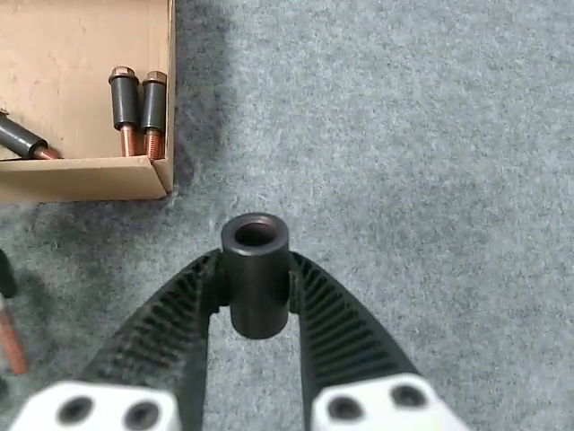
Could a parallel gripper set to 3 cm close around the black sleeve at [257, 301]?
yes
